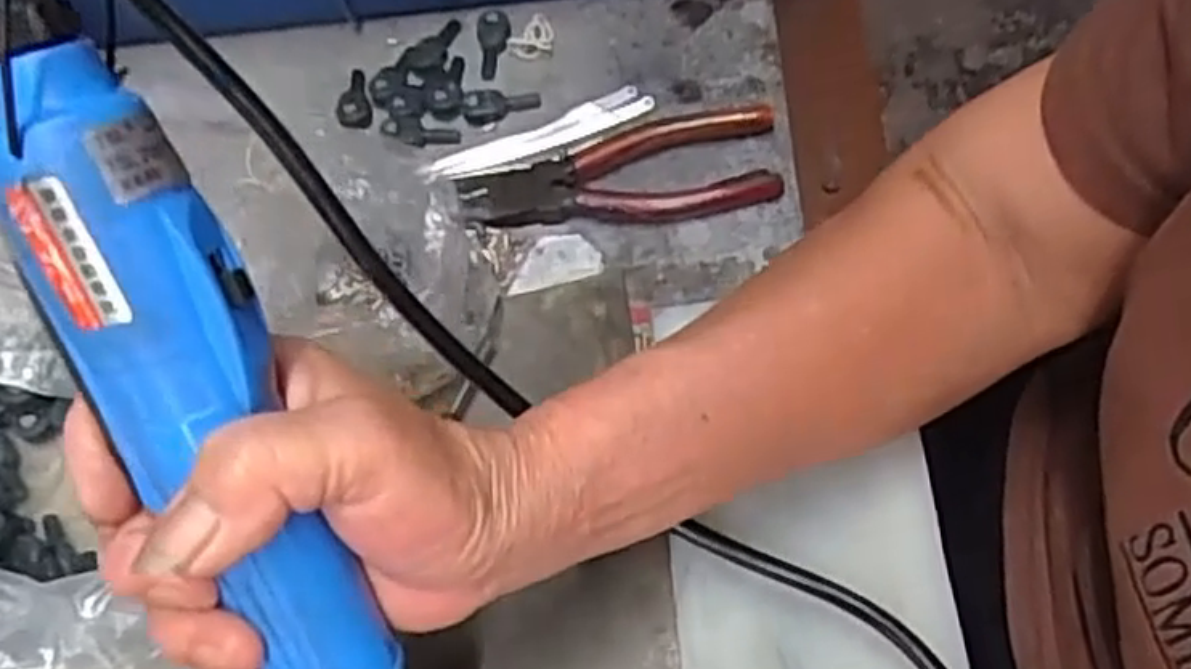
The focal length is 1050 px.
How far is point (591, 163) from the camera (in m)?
0.442
